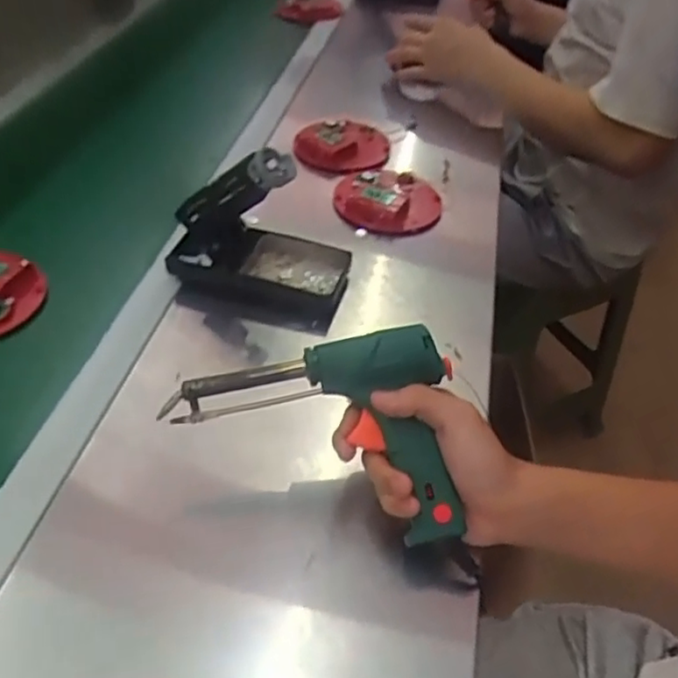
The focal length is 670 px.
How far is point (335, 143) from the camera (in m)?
0.852
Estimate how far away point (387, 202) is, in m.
0.756
